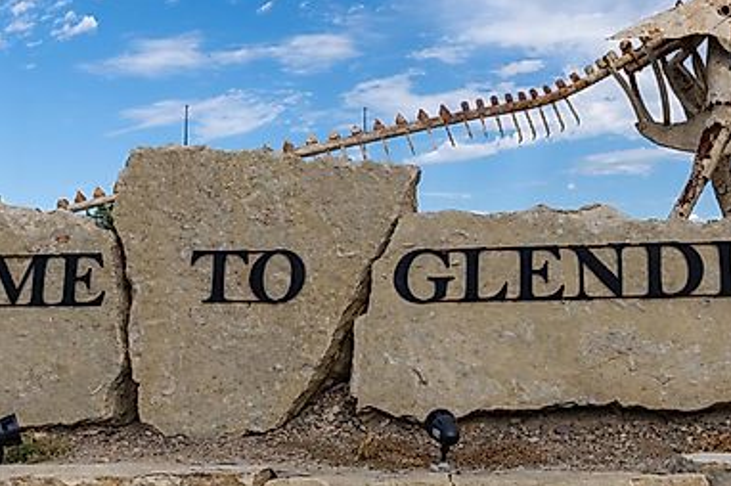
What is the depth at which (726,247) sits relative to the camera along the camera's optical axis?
5.42 meters

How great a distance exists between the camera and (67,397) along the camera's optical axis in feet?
19.1

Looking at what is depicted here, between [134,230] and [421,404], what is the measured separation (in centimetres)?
167

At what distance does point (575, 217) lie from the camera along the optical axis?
5.60m

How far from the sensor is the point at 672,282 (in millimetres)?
5426

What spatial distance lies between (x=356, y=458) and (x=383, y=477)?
432mm

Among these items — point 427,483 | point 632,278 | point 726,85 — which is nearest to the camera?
point 427,483

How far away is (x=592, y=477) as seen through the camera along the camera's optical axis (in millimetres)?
4555

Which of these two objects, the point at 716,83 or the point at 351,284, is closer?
the point at 351,284

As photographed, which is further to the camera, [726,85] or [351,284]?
[726,85]

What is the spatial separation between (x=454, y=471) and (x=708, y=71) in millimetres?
4077

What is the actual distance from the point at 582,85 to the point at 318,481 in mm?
4718

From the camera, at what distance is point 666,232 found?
5.48 metres

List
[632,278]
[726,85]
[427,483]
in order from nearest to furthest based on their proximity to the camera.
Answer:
[427,483]
[632,278]
[726,85]

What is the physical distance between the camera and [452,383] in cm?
543

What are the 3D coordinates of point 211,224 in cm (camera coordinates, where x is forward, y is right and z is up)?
(577, -75, 9)

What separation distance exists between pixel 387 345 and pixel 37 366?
1.76 meters

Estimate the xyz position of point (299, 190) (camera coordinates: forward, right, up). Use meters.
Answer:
(5.76, -0.32, 0.26)

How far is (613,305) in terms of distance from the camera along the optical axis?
5430mm

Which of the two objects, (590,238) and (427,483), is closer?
(427,483)

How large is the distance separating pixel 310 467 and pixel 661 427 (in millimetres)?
1656

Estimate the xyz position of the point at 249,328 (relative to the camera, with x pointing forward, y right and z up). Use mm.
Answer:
(5696, -559, -414)

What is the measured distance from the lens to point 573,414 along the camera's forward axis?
5429mm
